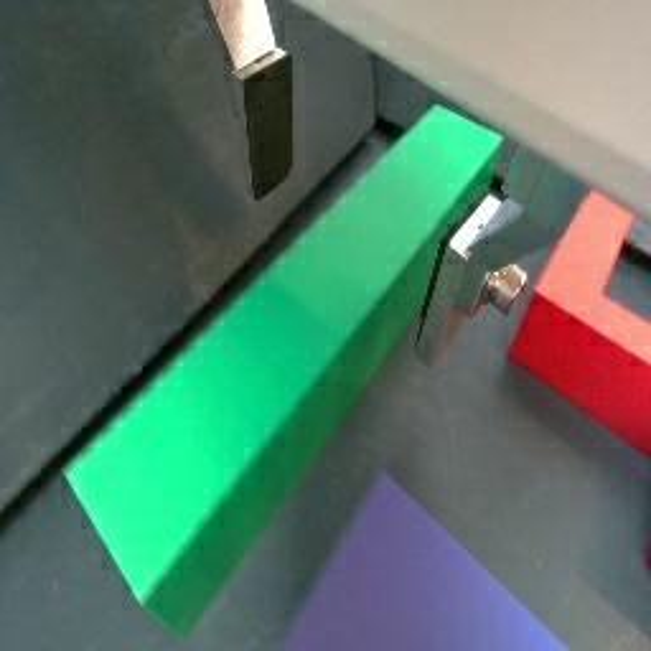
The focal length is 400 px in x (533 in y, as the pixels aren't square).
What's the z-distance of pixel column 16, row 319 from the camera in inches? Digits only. 5.4
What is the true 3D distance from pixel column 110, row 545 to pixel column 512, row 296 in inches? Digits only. 4.7
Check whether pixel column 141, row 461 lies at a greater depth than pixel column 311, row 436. no
